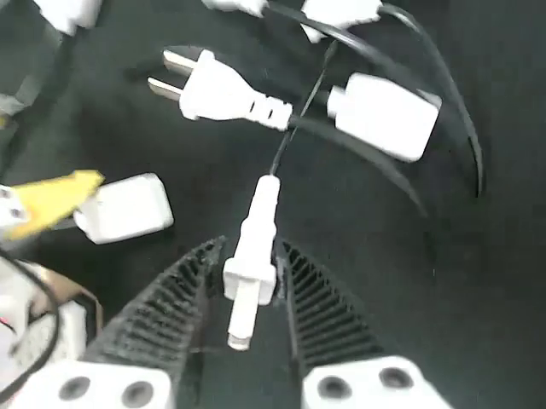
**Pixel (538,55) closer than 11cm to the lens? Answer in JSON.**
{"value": false}

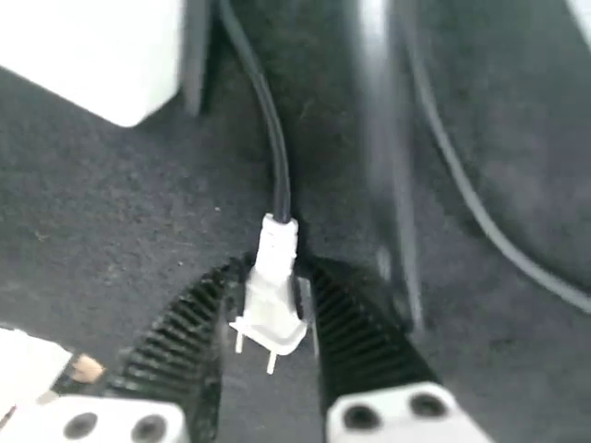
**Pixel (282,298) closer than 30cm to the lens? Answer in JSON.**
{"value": true}

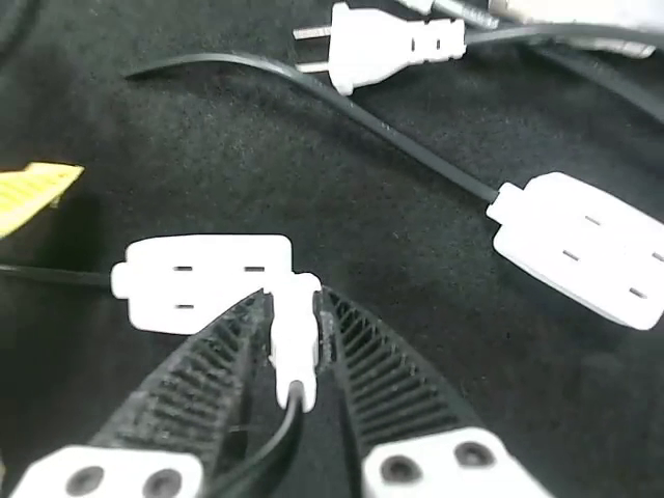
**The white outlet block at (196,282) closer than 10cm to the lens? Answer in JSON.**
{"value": false}

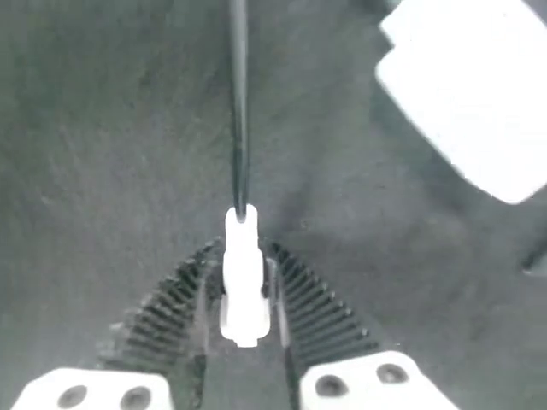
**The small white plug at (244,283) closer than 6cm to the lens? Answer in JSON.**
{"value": false}

